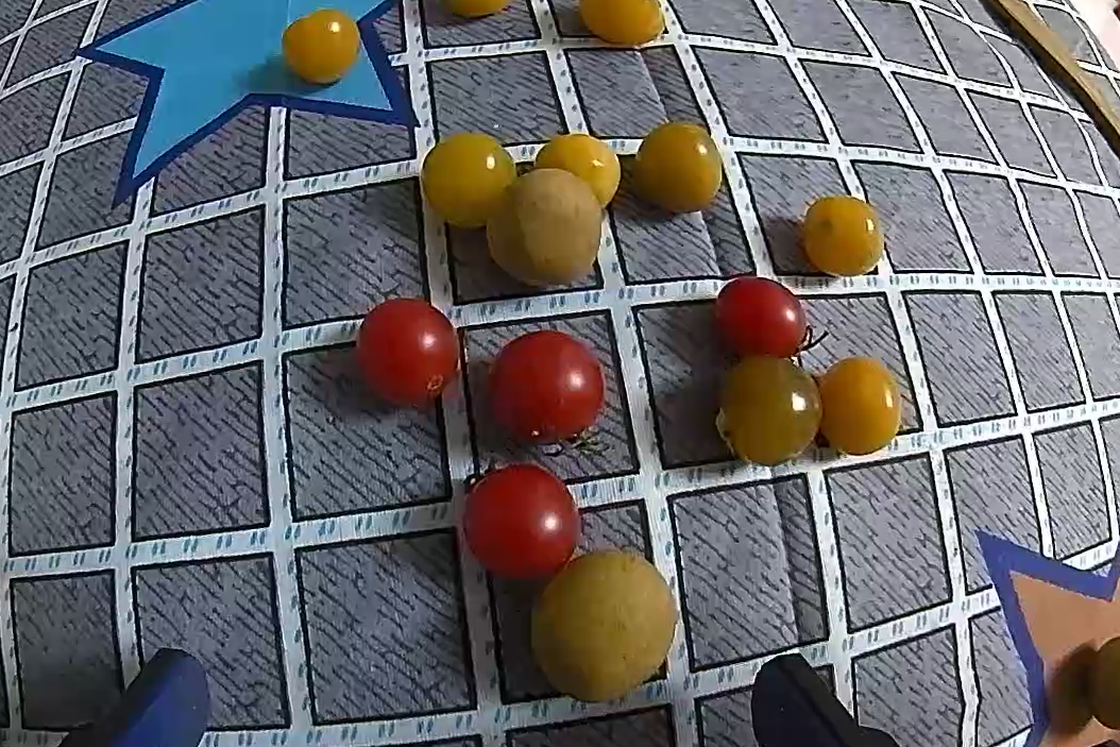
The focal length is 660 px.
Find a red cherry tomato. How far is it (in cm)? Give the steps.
Location: (521, 519)
Edge pixels: (484, 475), (559, 571)
Apparent span = sqrt((559 - 484)^2 + (571 - 475)^2) = 122 px
True span ≈ 2.2 cm
Distance from the camera = focal length * true span / apparent span = 660 * 2.2 / 122 = 11.9 cm
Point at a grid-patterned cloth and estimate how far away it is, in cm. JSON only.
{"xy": [216, 485], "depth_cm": 13.1}
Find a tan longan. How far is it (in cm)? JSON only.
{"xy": [601, 625], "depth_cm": 10.9}
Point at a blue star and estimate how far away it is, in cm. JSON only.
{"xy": [248, 50], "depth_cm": 15.6}
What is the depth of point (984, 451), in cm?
12.5
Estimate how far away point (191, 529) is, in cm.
12.9
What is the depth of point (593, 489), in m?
0.128
